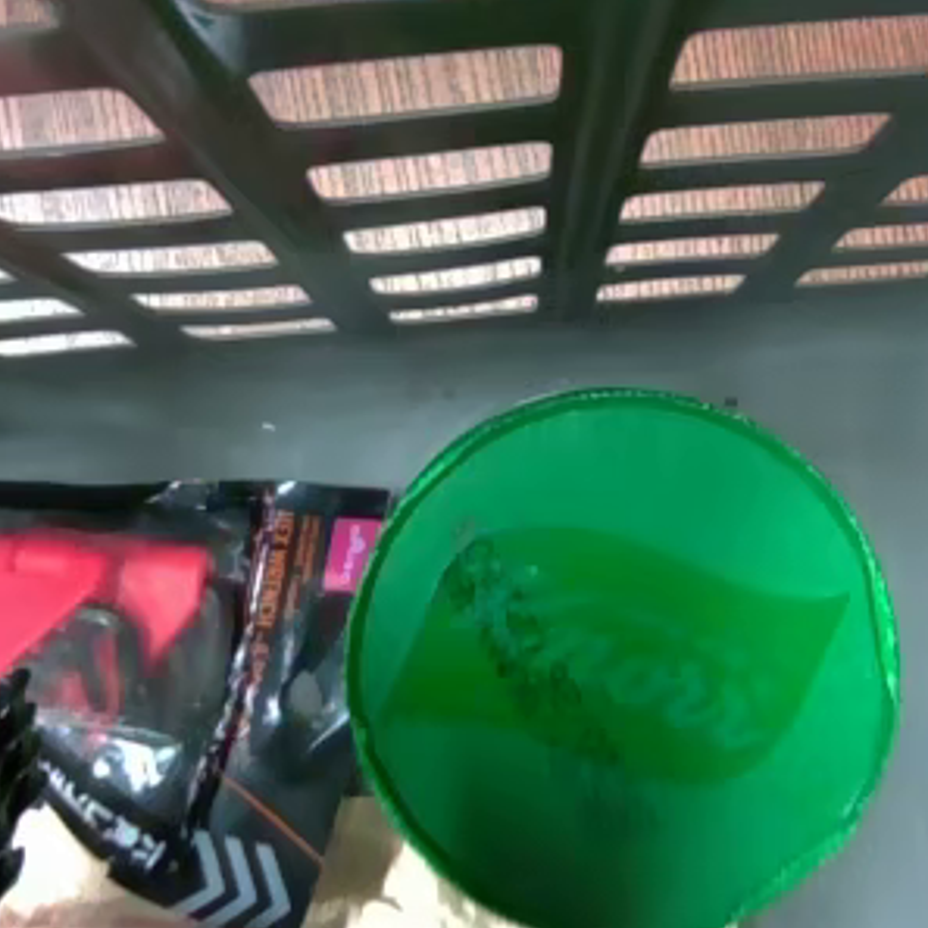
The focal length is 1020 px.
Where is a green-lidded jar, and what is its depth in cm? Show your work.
Location: (626, 676)
Endpoints: (378, 544), (870, 790)
Span in the image = √((870 - 378)² + (790 - 544)²) = 550 px
True span ≈ 6.4 cm
Distance from the camera = focal length × true span / span in the image = 1020 × 6.4 / 550 = 11.9 cm
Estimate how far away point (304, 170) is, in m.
0.106
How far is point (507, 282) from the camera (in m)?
0.162
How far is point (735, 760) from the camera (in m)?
0.118
